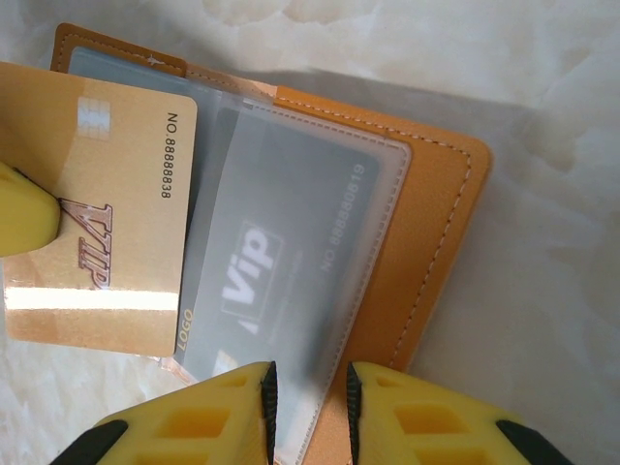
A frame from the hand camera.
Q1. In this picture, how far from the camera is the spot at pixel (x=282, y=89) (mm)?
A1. 102

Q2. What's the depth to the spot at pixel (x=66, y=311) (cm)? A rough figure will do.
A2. 12

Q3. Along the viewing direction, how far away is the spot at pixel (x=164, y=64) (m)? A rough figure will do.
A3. 0.12

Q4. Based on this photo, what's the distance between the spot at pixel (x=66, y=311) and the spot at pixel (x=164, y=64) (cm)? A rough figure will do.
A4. 9

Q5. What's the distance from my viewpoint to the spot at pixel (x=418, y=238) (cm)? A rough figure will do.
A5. 9

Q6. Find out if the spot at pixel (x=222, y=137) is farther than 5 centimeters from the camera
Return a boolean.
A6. True

